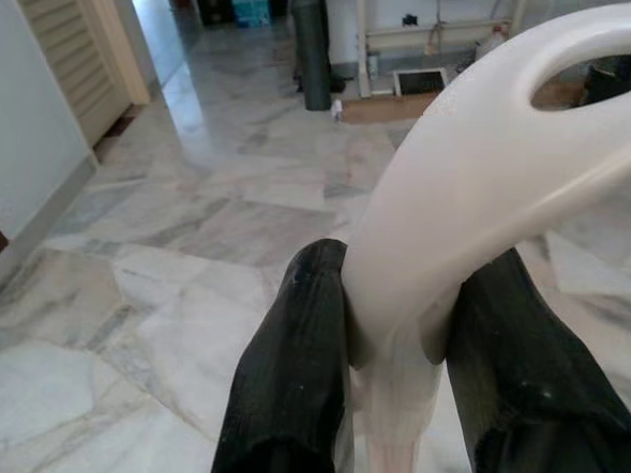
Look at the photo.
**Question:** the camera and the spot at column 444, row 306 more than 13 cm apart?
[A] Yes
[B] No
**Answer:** B

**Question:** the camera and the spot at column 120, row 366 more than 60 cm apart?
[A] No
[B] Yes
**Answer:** B

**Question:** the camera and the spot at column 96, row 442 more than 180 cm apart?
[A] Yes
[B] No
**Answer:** B

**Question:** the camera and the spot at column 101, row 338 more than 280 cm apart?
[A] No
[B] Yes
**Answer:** A

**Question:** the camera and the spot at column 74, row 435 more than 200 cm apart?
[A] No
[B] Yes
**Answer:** A

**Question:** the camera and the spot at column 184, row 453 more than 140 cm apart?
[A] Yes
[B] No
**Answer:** B

